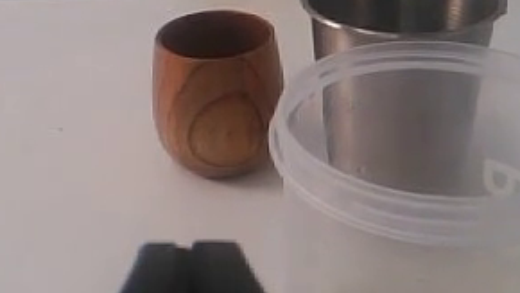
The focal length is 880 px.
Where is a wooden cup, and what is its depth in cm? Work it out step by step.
Pixel: (219, 81)
Endpoints: (217, 11), (217, 177)
Span in the image = 177 - 11 = 166 px
Real span ~ 9.2 cm
Distance = focal length * real span / span in the image = 880 * 9.2 / 166 = 48.8 cm
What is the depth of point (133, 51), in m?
0.638
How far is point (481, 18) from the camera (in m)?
0.389
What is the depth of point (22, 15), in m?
0.716
